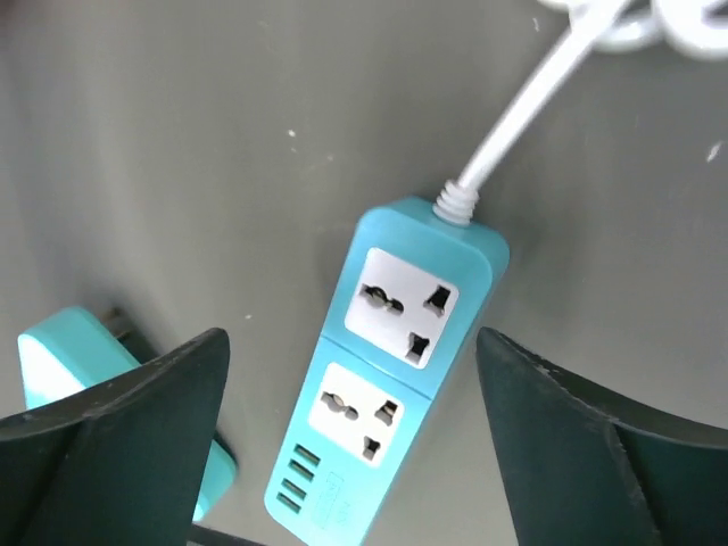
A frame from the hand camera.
**If I wanted my jaws lined up with the teal power strip near <410, 298>, how far would I slide sideways?**
right: 0.8 inches

**how far ahead along the gripper direction is the teal power strip near <410, 298>**
0.6 inches

